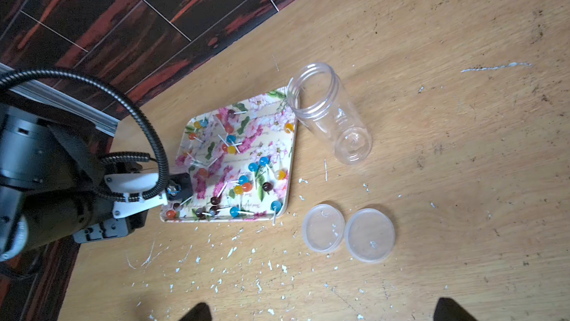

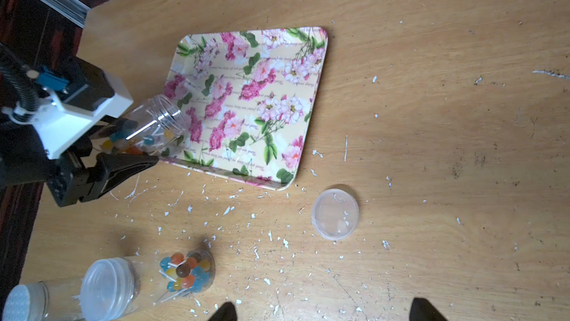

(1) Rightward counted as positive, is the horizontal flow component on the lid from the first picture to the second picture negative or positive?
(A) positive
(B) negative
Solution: (B)
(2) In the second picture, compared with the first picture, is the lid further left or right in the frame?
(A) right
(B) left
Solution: (B)
